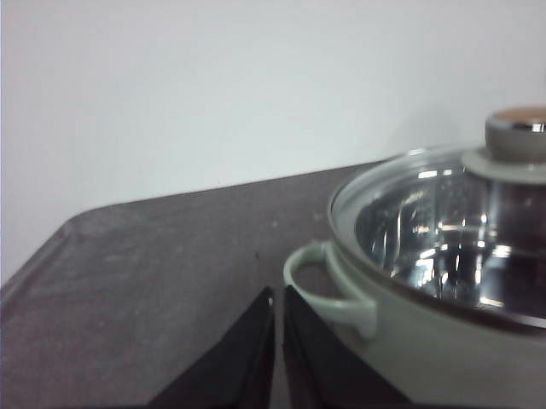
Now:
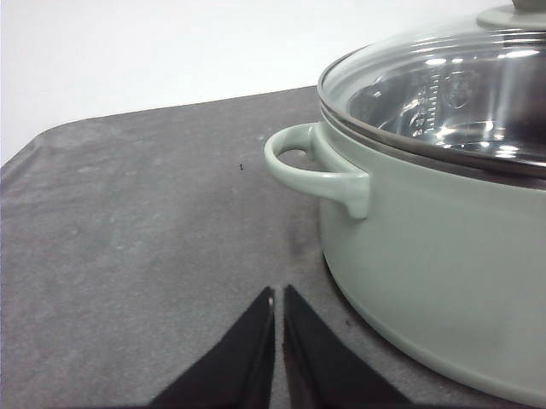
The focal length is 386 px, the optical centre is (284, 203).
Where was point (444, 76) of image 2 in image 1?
[439, 185]
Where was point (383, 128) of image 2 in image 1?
[387, 236]
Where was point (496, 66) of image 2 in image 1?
[486, 179]
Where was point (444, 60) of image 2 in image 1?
[437, 173]
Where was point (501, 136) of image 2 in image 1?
[496, 238]
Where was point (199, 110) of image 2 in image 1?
[216, 195]
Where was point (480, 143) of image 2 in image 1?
[476, 243]
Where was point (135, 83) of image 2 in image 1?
[159, 172]
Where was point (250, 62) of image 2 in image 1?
[264, 152]
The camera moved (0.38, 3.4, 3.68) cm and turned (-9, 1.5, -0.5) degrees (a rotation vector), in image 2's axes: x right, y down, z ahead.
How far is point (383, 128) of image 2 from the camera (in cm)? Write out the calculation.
Same point in image 1: (387, 236)
Lens distortion: small
Corrected for the turn = (387, 236) rotated by (9, -1.5, 0.5) degrees = (376, 176)
Disparity in y = 176 - 128 = 48 px
Pixels from centre = 176 - 203 = -27 px
Depth = (focal length * move down - pixels from centre * move ahead) / disparity = (386 * 3.4 - (-27) * 3.68) / 48 = (1312.4 - (-99.36)) / 48 = 1411.76 / 48 = 29.4 cm
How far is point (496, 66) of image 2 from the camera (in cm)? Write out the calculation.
Same point in image 1: (486, 179)
Lens distortion: small
Corrected for the turn = (486, 179) rotated by (9, -1.5, 0.5) degrees = (478, 120)
Disparity in y = 120 - 66 = 54 px
Pixels from centre = 120 - 203 = -83 px
Depth = (focal length * move down - pixels from centre * move ahead) / disparity = (386 * 3.4 - (-83) * 3.68) / 54 = (1312.4 - (-305.44)) / 54 = 1617.84 / 54 = 30.0 cm
